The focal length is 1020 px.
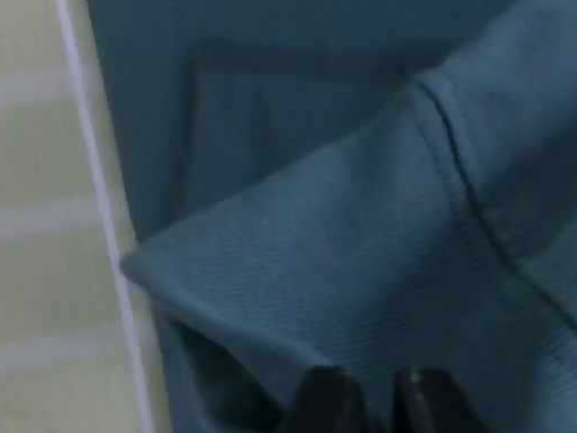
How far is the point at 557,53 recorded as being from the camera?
202mm

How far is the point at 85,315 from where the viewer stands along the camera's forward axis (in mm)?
281

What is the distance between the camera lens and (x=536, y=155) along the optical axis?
204 millimetres

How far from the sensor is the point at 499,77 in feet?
0.662

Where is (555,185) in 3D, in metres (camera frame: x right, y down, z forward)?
(0.054, -0.006, 0.204)

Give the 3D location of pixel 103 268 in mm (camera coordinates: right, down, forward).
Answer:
(-49, 14, 279)

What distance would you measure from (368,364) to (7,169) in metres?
0.129

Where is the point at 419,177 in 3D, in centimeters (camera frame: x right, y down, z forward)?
(2.6, -0.8, 20.4)

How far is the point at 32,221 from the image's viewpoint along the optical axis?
281 mm

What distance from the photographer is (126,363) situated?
0.280 metres

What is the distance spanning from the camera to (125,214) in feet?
0.913

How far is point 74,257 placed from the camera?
280 millimetres

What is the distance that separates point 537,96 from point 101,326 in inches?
5.41

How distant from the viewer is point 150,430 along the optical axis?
28.0 cm
